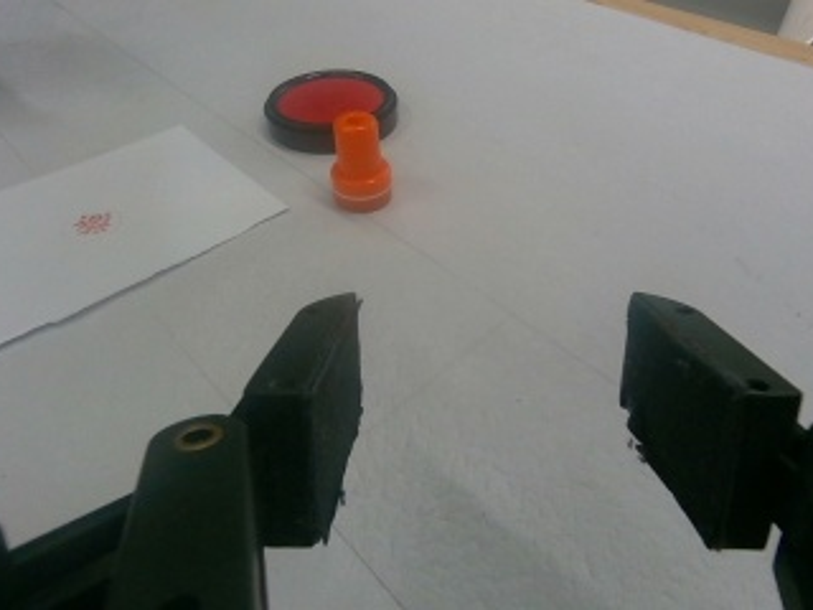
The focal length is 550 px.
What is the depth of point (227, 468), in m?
0.061
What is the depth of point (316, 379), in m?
0.074
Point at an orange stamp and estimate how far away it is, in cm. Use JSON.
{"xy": [359, 158], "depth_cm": 22.7}
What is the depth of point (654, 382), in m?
0.089
